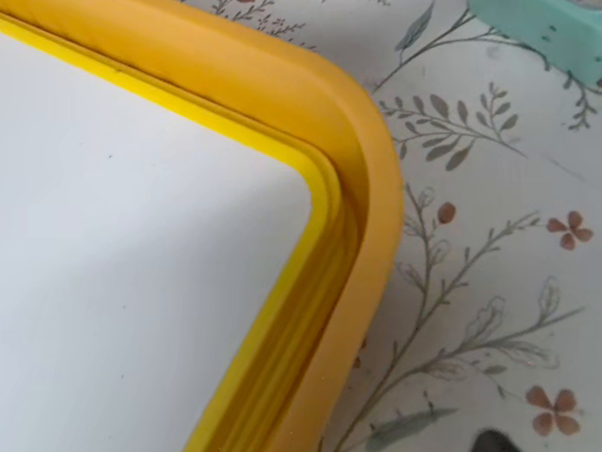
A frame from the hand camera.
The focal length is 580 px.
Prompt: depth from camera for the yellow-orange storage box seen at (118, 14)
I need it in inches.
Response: It's about 7.8 in away.

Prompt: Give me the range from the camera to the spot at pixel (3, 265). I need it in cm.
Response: Roughly 19.0 cm.

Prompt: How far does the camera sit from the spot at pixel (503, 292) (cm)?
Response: I'd estimate 20.9 cm.

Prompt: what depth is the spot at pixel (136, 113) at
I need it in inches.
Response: The spot at pixel (136, 113) sits about 8.1 in away.

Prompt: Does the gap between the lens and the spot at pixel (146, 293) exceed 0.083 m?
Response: Yes

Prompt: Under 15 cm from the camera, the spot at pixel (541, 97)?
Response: No

